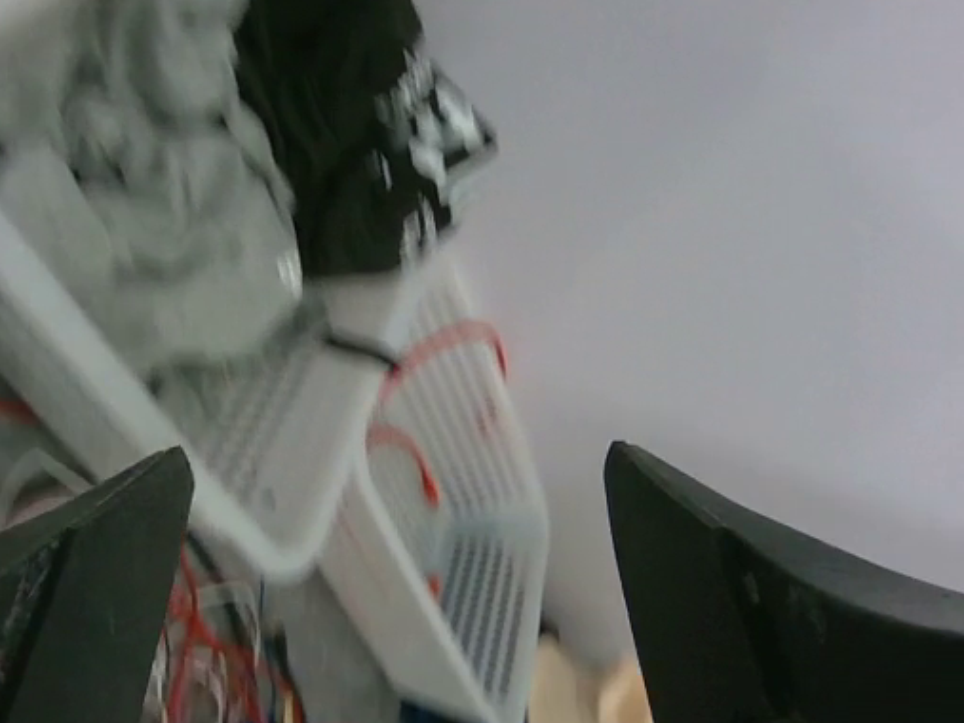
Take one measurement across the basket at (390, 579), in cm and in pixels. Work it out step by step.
True size ≈ 30.5 cm
Opposite edges: (418, 701), (458, 344)
Apparent size = √((458 - 418)² + (701 - 344)²) = 359 px
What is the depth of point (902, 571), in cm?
76.2
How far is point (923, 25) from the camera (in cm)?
44.0
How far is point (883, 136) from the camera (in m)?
0.486
